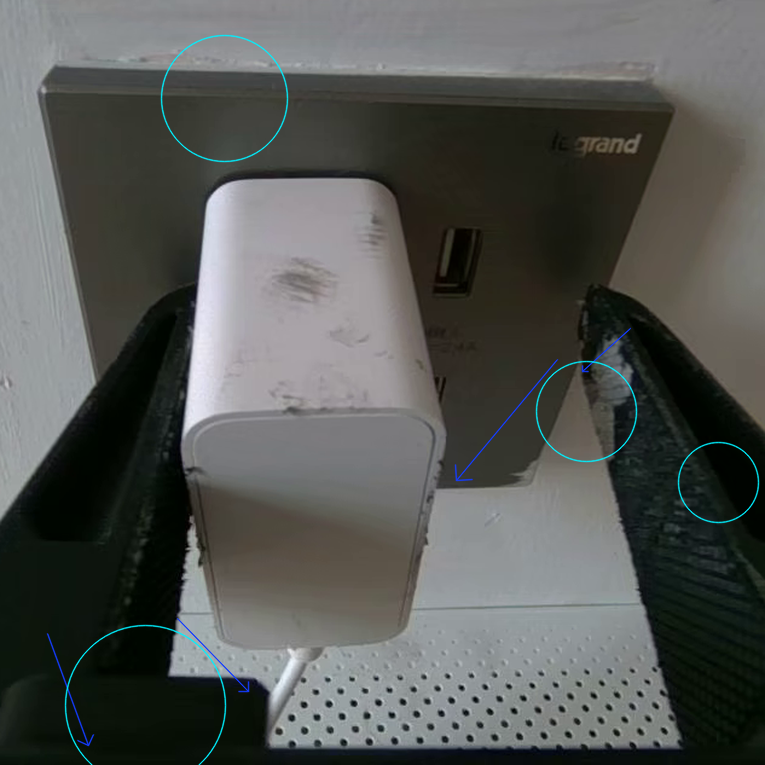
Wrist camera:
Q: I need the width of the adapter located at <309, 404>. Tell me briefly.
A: The real-world width of the adapter located at <309, 404> is close to 27 mm.
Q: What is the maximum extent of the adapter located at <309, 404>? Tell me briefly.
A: Physically, the adapter located at <309, 404> is about 66 mm in length.
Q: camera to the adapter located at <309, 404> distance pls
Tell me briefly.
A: In this image, the depth of the adapter located at <309, 404> is roughly 81 mm.
